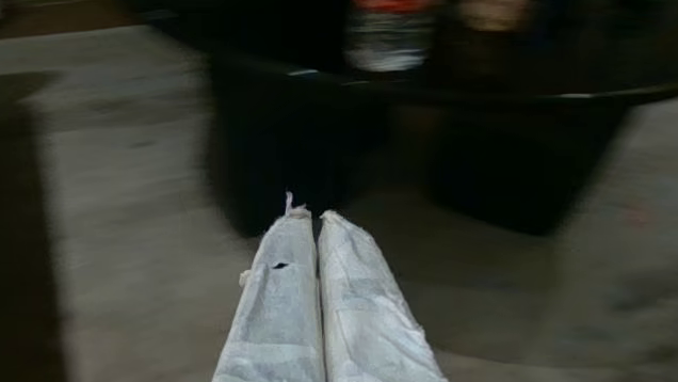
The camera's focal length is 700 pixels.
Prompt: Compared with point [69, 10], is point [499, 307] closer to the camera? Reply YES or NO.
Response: YES

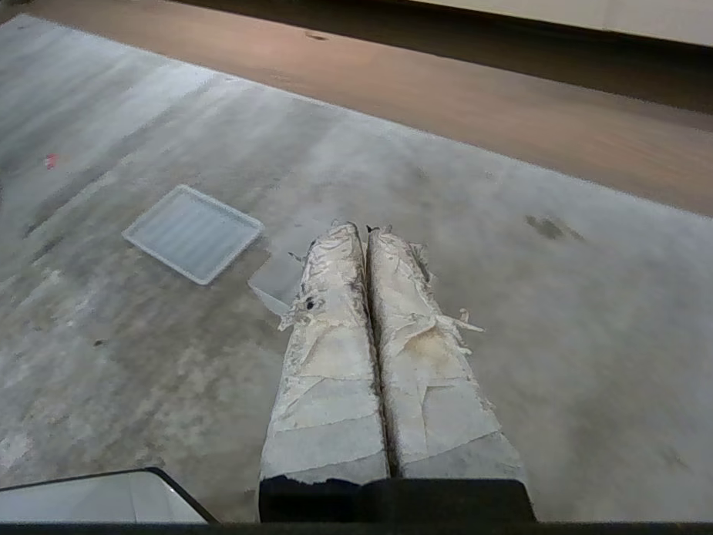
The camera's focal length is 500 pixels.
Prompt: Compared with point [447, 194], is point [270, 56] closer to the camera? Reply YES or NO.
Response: NO

